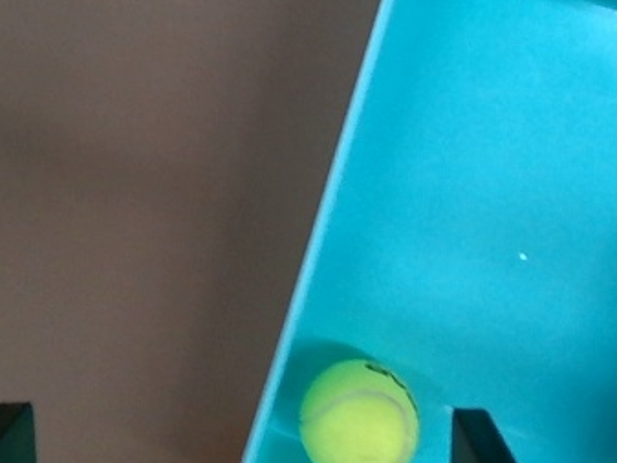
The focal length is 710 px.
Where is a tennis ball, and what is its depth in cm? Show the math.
Location: (357, 410)
Edges: (301, 422), (418, 422)
Size in the image = 418 − 301 = 117 px
True size ≈ 6.0 cm
Depth = focal length × true size / size in the image = 710 × 6.0 / 117 = 36.4 cm
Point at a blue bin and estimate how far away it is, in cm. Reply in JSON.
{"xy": [597, 218], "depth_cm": 38.6}
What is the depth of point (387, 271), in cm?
40.0
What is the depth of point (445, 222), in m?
0.392
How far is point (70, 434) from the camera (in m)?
0.436
